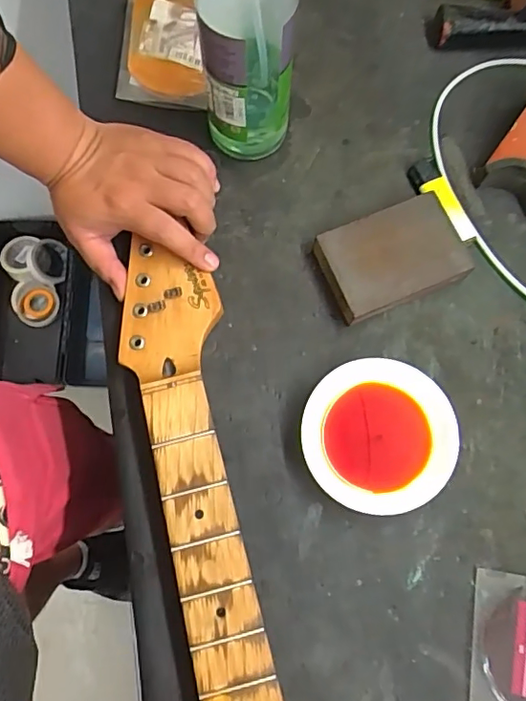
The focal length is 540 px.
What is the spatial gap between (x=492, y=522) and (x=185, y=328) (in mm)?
257

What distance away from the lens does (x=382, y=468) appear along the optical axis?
0.379 m

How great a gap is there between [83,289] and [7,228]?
0.714 feet

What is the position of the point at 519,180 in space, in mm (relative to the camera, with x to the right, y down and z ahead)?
(200, -132, 419)

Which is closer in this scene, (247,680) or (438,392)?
(247,680)

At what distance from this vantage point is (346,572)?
1.213 ft

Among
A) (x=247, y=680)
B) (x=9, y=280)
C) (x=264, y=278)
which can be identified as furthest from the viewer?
(x=9, y=280)

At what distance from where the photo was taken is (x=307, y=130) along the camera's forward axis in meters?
0.448

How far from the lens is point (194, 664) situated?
0.328 meters

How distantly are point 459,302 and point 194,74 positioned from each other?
0.954 ft

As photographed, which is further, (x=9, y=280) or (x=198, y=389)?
(x=9, y=280)

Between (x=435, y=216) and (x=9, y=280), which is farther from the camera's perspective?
(x=9, y=280)

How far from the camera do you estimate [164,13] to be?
46.3 centimetres

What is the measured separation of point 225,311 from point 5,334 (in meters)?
0.906

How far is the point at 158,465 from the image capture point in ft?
1.172

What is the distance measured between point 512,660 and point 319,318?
260mm

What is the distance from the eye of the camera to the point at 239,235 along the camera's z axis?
0.431 m

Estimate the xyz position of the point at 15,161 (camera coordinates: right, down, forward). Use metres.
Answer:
(-0.177, -0.135, 0.384)

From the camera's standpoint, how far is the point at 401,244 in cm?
40.2

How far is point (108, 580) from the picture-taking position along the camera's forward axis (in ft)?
3.217

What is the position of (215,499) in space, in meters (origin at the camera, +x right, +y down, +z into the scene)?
(-0.031, 0.097, 0.352)

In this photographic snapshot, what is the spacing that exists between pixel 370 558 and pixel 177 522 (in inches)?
5.35

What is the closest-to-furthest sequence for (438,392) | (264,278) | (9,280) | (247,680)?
(247,680) → (438,392) → (264,278) → (9,280)
